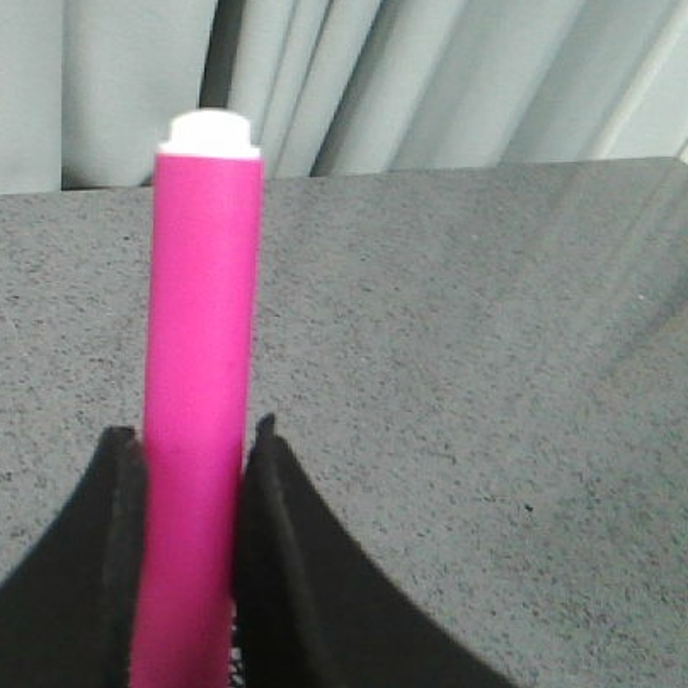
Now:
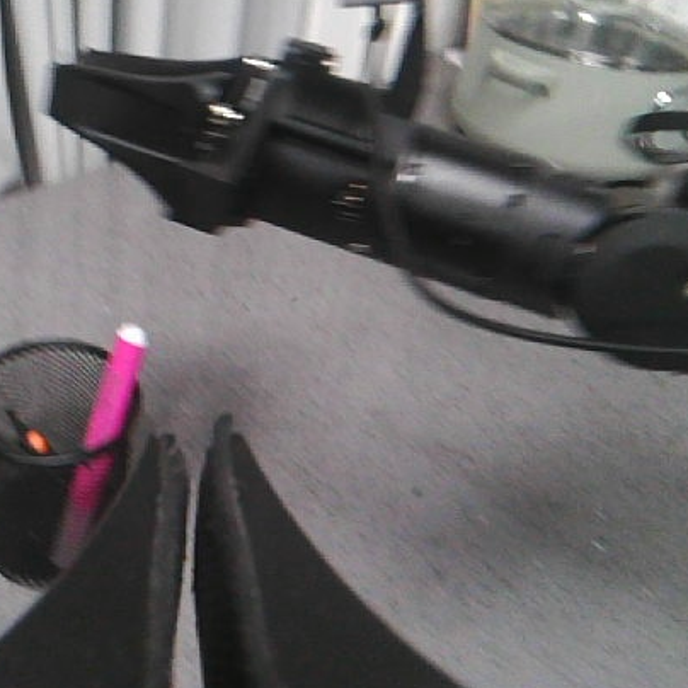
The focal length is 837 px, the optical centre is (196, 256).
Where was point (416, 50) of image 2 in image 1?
moved
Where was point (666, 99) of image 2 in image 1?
out of view
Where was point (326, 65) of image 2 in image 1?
moved
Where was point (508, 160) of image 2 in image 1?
moved
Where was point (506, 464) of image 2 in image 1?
out of view
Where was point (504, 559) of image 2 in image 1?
out of view
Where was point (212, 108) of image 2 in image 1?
moved
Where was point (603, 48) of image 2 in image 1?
out of view
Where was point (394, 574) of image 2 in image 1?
out of view
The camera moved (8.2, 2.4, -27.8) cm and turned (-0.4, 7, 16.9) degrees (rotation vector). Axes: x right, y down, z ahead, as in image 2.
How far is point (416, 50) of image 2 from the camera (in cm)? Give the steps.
Same point in image 1: it moved, so can't triangulate
Depth by eye ≈ 32.1 cm
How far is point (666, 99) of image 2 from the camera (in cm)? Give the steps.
Same point in image 1: out of view, so can't triangulate
Depth by eye ≈ 80.0 cm
